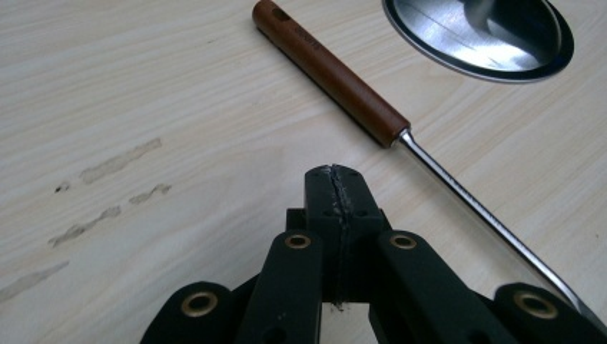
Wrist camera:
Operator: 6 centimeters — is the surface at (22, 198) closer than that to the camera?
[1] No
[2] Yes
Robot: [1] No
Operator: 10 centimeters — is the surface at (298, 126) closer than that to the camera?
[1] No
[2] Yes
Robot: [1] No
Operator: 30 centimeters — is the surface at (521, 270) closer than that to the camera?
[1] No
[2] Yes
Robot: [2] Yes
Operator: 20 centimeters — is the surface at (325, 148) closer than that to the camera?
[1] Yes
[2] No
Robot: [1] Yes
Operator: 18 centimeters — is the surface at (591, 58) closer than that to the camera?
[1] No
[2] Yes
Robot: [1] No
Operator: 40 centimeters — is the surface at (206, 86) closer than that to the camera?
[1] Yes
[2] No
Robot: [1] Yes
